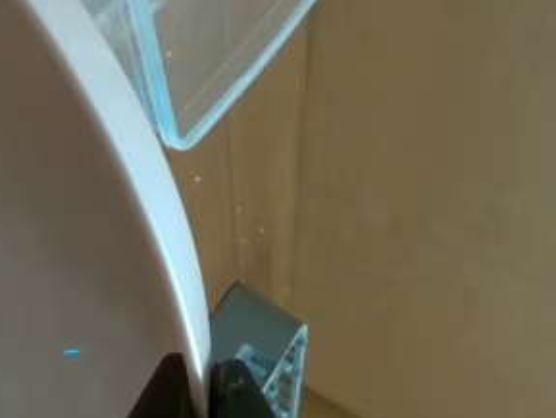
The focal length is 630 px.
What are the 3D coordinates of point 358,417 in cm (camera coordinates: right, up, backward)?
(16.3, -43.0, -136.4)

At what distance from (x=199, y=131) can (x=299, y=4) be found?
4.42 inches

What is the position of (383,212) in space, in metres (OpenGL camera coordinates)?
(0.136, -0.003, -0.843)

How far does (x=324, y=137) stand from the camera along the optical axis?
79.8 centimetres

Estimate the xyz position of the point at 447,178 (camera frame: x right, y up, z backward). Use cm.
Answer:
(19.1, 3.7, -74.2)

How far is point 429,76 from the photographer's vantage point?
2.135 ft

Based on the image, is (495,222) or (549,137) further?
(495,222)

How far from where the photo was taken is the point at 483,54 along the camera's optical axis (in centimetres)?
60.4

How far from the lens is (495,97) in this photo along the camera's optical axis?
63.0cm

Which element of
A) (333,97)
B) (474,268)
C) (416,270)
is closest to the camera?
(333,97)

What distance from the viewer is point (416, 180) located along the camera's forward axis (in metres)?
0.770

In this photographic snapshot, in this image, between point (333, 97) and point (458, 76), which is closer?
point (458, 76)

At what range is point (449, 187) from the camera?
75.0cm

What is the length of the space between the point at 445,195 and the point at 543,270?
141 millimetres

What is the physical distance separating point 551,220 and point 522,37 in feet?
0.744

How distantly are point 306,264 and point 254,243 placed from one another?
22.9 centimetres

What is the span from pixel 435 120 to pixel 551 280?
0.248 metres

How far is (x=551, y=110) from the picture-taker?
0.613m

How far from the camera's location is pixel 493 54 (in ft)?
1.961

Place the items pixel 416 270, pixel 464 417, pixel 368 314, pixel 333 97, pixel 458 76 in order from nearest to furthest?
pixel 458 76 < pixel 333 97 < pixel 416 270 < pixel 368 314 < pixel 464 417

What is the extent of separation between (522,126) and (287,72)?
24.0cm

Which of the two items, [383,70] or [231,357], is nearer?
[383,70]

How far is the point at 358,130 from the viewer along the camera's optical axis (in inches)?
29.75
